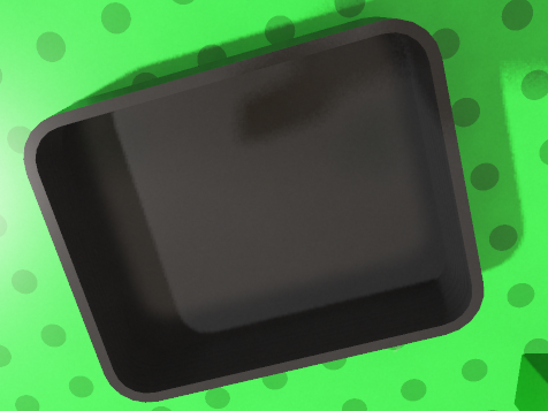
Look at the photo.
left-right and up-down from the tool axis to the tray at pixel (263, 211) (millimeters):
right: 14 / up: 2
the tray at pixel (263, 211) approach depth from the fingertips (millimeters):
90
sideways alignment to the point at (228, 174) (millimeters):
right: 4
